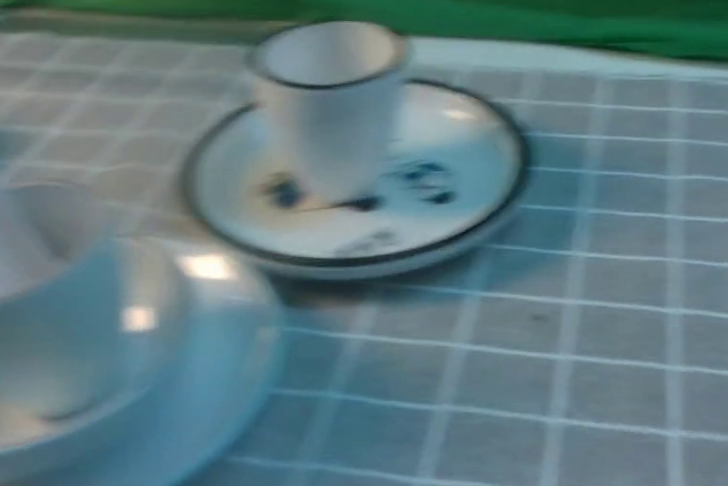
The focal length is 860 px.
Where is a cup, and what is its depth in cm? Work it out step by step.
Position in the image: (330, 67)
Edges: (319, 23), (364, 196)
Span in pixels = sqrt((364 - 319)^2 + (196 - 23)^2) = 179 px
True span: about 9.2 cm
Depth = focal length * true span / span in pixels = 860 * 9.2 / 179 = 44.2 cm
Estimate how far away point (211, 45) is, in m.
0.62
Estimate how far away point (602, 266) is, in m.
0.44
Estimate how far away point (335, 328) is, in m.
0.40
